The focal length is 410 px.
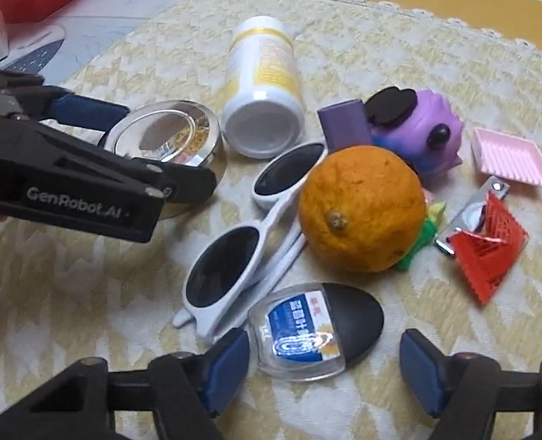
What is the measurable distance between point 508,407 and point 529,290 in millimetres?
113

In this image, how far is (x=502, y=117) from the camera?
246mm

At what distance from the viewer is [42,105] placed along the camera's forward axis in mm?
196

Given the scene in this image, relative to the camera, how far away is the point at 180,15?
0.39 m

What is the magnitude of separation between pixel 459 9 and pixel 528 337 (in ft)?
1.16

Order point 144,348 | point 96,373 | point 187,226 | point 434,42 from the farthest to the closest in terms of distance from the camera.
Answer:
1. point 434,42
2. point 187,226
3. point 144,348
4. point 96,373

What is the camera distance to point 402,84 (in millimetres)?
274

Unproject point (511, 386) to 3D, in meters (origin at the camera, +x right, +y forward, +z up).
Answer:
(0.055, 0.077, -0.038)

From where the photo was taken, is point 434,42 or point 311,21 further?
point 311,21

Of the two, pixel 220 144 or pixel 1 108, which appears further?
pixel 220 144

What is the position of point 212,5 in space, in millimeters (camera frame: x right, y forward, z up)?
(-68, 393, 228)

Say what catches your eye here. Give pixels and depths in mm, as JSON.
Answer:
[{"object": "purple toy", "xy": [413, 125], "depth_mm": 179}, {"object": "pink tray", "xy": [510, 155], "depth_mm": 217}, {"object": "red packet", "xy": [491, 252], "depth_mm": 162}, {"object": "blue label", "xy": [309, 332], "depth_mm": 151}]

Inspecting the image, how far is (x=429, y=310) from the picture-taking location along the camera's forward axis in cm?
16.8

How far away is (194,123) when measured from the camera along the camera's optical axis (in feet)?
0.71

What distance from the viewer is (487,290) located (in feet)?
0.53

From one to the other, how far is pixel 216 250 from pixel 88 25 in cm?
40.1

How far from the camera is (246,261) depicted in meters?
0.17

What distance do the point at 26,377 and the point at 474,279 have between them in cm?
21.6
